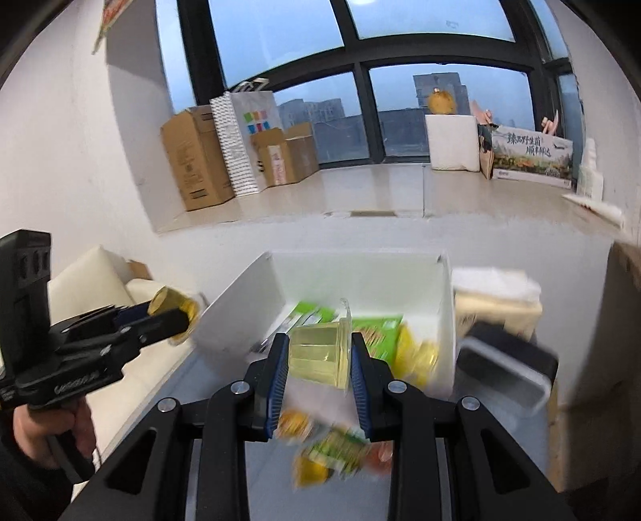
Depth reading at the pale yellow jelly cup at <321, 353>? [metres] approximately 0.123 meters
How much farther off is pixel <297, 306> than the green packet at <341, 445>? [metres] approximately 0.233 meters
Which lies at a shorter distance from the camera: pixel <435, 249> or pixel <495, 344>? pixel <495, 344>
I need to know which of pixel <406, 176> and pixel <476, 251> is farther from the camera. pixel <406, 176>
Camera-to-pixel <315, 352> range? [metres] approximately 0.124 meters
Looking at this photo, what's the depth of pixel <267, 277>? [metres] approximately 0.415 meters
